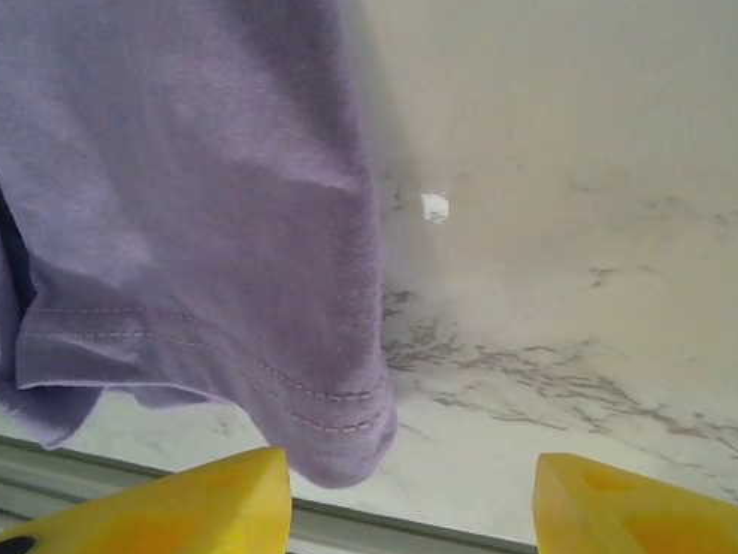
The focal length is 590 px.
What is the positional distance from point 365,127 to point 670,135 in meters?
0.05

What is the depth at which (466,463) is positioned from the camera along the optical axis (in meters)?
0.14

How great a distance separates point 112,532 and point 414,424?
75 mm

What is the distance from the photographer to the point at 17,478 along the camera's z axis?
28.8 centimetres

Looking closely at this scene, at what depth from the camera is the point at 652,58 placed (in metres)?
0.07

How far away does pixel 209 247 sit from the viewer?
0.418 ft

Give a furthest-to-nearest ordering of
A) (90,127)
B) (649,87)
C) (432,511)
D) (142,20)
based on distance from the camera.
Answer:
(432,511) → (90,127) → (142,20) → (649,87)

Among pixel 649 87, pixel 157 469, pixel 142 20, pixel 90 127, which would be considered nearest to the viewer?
pixel 649 87

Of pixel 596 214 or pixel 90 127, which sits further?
pixel 90 127

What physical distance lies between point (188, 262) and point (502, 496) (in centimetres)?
8.9

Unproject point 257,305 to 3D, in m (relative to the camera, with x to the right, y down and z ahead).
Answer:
(-0.023, 0.006, 0.125)

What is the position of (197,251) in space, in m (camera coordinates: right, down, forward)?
(-0.037, -0.006, 0.131)

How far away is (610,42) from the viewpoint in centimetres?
7.6

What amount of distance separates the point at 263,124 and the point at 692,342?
80mm

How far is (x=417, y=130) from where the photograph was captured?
0.10m

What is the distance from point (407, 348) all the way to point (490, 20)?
6.7 cm

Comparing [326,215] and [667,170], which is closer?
[667,170]

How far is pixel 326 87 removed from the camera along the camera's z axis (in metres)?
0.09

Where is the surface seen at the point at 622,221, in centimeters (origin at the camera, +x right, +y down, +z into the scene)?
(3.9, -0.9, 8.8)

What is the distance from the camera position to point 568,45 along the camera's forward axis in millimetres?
78

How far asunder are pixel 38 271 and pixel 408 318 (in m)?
0.10

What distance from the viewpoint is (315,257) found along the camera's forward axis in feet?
0.36

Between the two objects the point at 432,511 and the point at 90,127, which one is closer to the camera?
the point at 90,127
